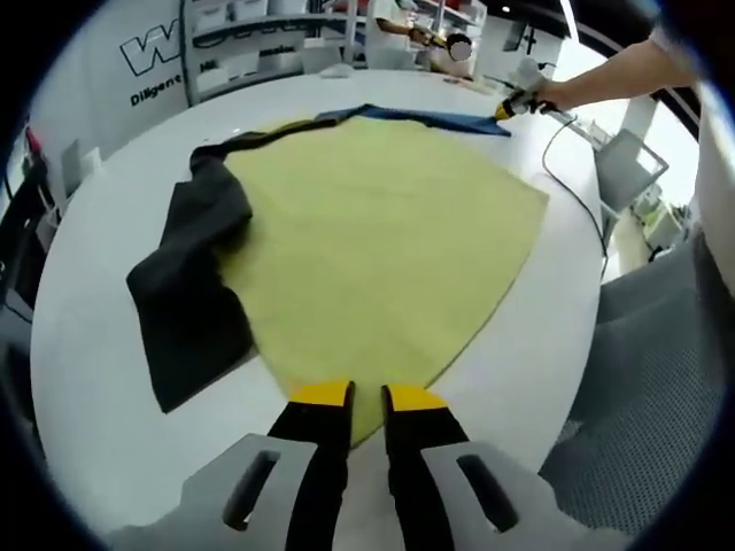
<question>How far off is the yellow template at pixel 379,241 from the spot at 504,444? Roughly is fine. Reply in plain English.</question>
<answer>My estimate is 170 mm.</answer>
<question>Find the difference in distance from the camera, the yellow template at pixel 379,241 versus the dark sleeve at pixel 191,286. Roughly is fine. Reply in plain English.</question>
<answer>Roughly 59 mm farther from the camera.</answer>
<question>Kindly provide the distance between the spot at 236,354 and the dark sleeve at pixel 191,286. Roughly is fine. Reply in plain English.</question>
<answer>Roughly 55 mm in a straight line.</answer>
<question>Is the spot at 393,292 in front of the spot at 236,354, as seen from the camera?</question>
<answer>No.</answer>
